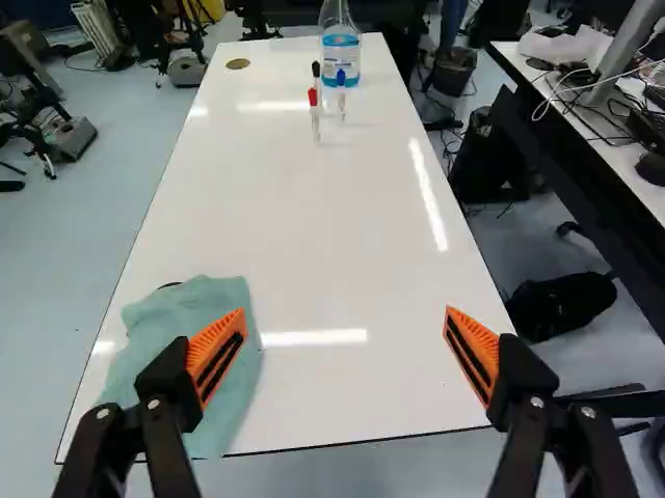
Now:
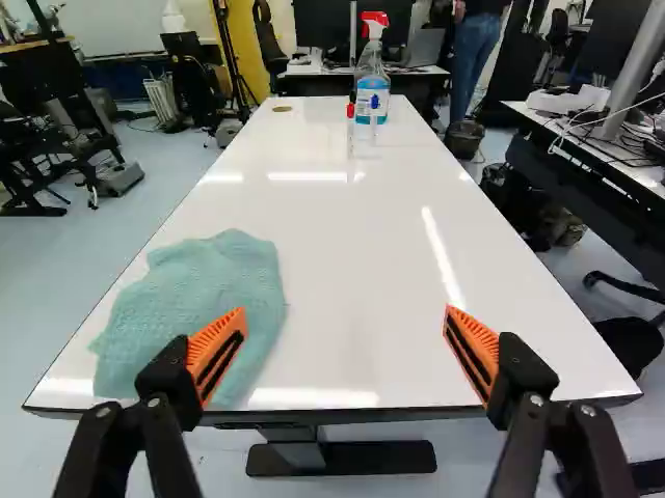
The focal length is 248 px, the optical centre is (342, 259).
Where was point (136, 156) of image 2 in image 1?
[83, 109]
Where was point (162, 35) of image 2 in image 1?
out of view
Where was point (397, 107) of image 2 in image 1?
[372, 54]
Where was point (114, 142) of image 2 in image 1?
[54, 97]
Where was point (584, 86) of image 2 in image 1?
[582, 27]
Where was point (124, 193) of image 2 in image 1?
[80, 156]
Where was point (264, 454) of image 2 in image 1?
hidden
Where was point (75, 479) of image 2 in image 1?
on the gripper
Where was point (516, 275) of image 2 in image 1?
[469, 298]
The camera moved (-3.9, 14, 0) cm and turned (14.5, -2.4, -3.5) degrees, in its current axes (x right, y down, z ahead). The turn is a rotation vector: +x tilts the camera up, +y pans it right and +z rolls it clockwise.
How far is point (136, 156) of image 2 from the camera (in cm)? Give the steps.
Match in image 1: (83, 109)
Lens distortion: too large to triangulate
Depth ~ 255.7 cm
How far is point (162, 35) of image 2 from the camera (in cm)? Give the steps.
Match in image 1: out of view, so can't triangulate
Depth ~ 224.3 cm
